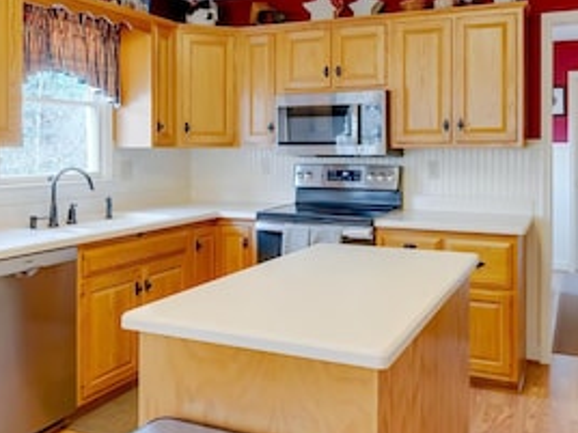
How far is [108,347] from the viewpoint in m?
3.29

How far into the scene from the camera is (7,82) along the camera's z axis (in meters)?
2.88

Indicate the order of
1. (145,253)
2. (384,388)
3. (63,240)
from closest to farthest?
1. (384,388)
2. (63,240)
3. (145,253)

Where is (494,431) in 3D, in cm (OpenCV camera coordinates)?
(96, 98, 309)

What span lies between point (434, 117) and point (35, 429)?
2658 millimetres

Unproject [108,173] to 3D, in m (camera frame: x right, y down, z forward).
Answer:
(-1.16, -0.29, 4.04)

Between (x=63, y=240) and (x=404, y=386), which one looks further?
(x=63, y=240)

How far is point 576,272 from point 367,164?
3.37 metres

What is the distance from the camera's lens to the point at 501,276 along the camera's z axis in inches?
136

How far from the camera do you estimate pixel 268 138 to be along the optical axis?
14.0 ft

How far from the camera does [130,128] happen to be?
159 inches

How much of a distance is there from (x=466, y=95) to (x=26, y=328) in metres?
2.64

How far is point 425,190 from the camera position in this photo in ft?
13.6

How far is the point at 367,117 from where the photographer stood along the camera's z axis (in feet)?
12.7

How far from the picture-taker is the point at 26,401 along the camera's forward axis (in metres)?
2.82

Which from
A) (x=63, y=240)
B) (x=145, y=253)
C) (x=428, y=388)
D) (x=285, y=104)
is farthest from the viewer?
(x=285, y=104)

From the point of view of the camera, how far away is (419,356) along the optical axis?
1.70 meters

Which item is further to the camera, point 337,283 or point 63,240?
point 63,240

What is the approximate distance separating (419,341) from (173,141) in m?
2.80

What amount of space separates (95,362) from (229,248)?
1.18 m

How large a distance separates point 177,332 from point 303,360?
30 centimetres

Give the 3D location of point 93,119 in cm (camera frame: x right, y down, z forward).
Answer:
(-126, -64, 398)

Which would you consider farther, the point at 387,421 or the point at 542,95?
the point at 542,95
